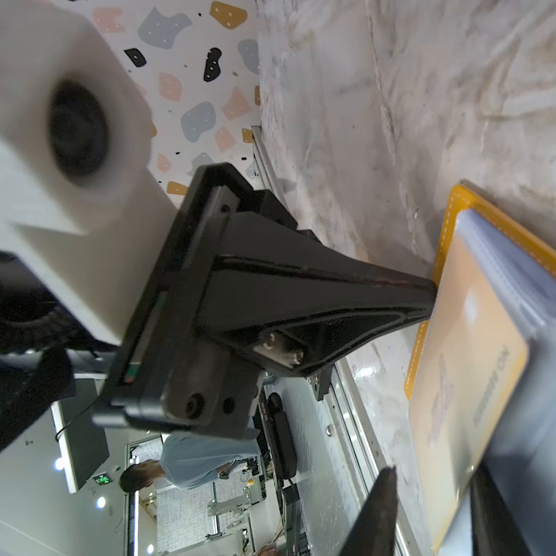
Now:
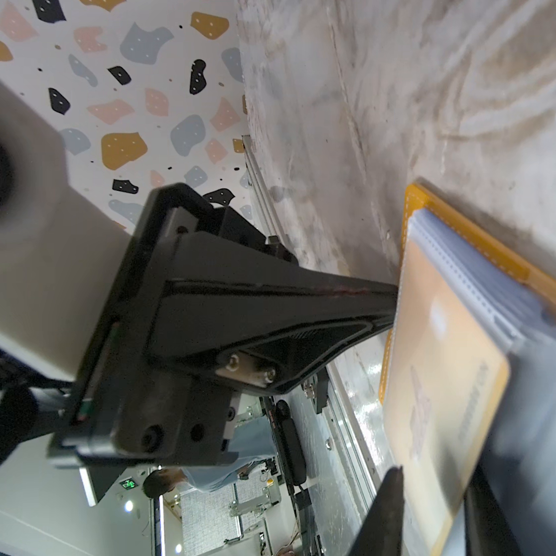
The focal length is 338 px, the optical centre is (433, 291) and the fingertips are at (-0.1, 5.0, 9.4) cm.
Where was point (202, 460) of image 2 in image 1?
[232, 432]
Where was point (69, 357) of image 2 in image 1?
[118, 321]
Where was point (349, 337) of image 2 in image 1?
[380, 327]
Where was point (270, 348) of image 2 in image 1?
[304, 330]
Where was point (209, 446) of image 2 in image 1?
[238, 420]
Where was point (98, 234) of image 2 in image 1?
[153, 205]
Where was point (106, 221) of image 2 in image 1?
[161, 194]
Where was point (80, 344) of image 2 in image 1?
[127, 310]
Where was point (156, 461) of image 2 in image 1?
[192, 429]
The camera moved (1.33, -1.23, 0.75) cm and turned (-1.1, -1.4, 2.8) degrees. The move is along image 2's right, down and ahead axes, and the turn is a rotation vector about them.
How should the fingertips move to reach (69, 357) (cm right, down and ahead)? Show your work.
In image 1: (118, 321)
Lens distortion: small
Corrected for the turn = (118, 321) rotated by (1.1, 1.4, -2.8) degrees = (135, 329)
Parallax in x = 135 - 69 = 66 px
Pixels from centre = 135 - 433 = -298 px
Depth = (focal length × move right - pixels from centre × move ahead) / parallax = (338 × 1.33 - (-298) × 0.75) / 66 = (449.54 - (-223.5)) / 66 = 673.04 / 66 = 10.2 cm
Right of the camera = (x - centre x) × depth / focal length = (69 - 433) × 10.2 / 338 = -11.0 cm
Down from the camera = (y - centre y) × depth / focal length = (357 - 291) × 10.2 / 338 = 2.0 cm
From the fingertips = (right, down, depth) - fingertips = (-11.0, 2.0, 10.2) - (-0.1, 5.0, 9.4) = (-10.9, -3.0, 0.8) cm
Between the fingers? no
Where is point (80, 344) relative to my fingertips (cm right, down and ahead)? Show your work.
In image 1: (127, 310)
Lens distortion: small
Corrected for the turn = (127, 310) rotated by (1.1, 1.4, -2.8) degrees = (143, 318)
Parallax in x = 143 - 80 = 63 px
Pixels from centre = 143 - 433 = -290 px
Depth = (focal length × move right - pixels from centre × move ahead) / parallax = (338 × 1.33 - (-290) × 0.75) / 63 = (449.54 - (-217.5)) / 63 = 667.04 / 63 = 10.6 cm
Right of the camera = (x - centre x) × depth / focal length = (80 - 433) × 10.6 / 338 = -11.1 cm
Down from the camera = (y - centre y) × depth / focal length = (344 - 291) × 10.6 / 338 = 1.7 cm
From the fingertips = (right, down, depth) - fingertips = (-11.1, 1.7, 10.6) - (-0.1, 5.0, 9.4) = (-11.0, -3.3, 1.2) cm
Between the fingers? no
